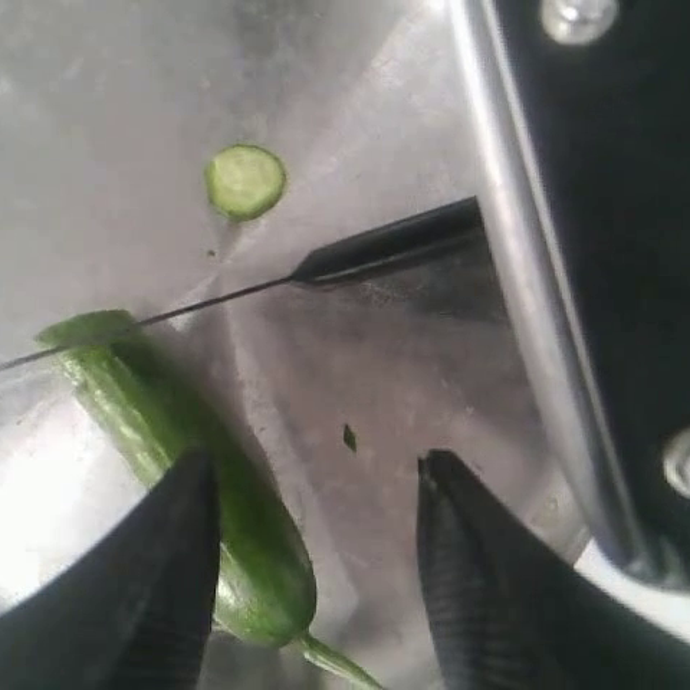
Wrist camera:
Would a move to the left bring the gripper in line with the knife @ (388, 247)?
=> no
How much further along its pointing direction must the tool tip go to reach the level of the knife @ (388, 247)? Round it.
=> 10 cm
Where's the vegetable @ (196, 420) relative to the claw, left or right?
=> left
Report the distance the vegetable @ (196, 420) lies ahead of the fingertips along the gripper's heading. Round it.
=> 6 cm
